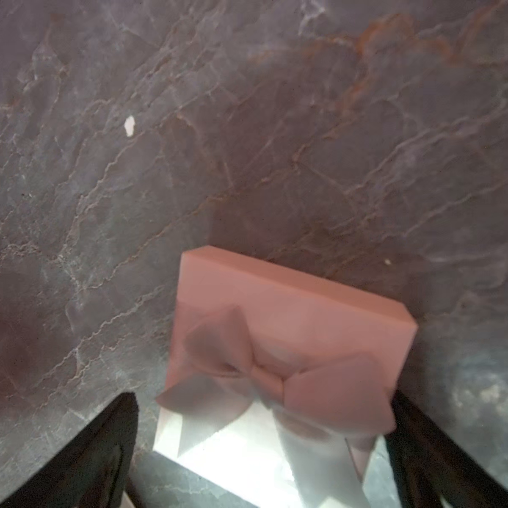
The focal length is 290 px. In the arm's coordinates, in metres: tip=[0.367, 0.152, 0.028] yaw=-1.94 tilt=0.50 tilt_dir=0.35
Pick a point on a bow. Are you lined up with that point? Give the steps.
Bow: pixel (329, 403)
Going straight down, the gripper lands at: (257, 411)
Gap right in the image: about 0.024 m
Gap up in the image: about 0.013 m
Image right, in the arm's axes = (cos(yaw), sin(yaw)) = (cos(-1.94), sin(-1.94)) = (-0.361, -0.933)
Image up, in the arm's axes = (-sin(yaw), cos(yaw)) = (0.933, -0.361)
Move = gap right * image right + gap up * image up = 0.024 * (-0.361, -0.933) + 0.013 * (0.933, -0.361) = (0.003, -0.027) m
Goal = tip + move = (0.367, 0.152) + (0.003, -0.027) = (0.370, 0.125) m
Distance to move = sqrt(0.003^2 + (-0.027)^2) = 0.027 m
Lined up (within 0.02 m)? 0.027 >= 0.02, so no
